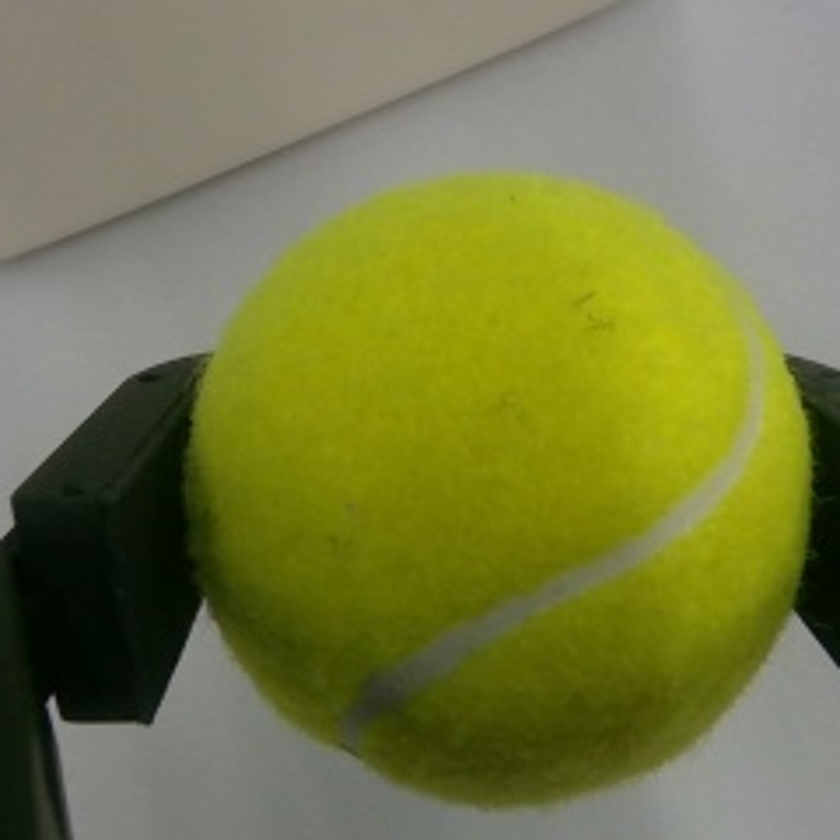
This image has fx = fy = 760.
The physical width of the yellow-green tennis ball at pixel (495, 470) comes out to 2.5 inches.
